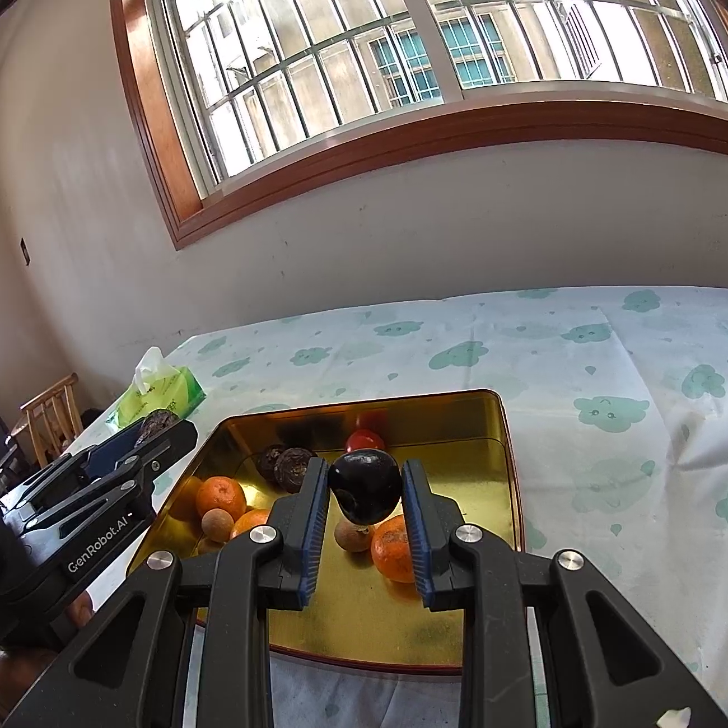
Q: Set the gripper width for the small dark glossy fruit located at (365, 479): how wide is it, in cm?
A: Approx. 2.3 centimetres.
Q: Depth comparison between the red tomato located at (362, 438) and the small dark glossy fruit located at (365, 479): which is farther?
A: The red tomato.
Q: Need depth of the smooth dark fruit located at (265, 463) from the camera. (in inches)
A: Approx. 10.9 inches.
